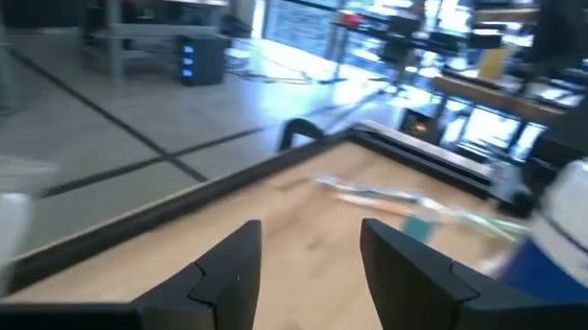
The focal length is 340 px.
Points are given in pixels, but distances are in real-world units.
range point x=153, y=16 to point x=156, y=8: 0.3 feet
range delta point x=9, y=25 minus point x=99, y=111: 3.4 feet
point x=79, y=86 depth: 10.0 feet
point x=33, y=142 observed depth: 6.8 feet
extra camera distance point x=153, y=16 compared to point x=151, y=181: 4.5 feet
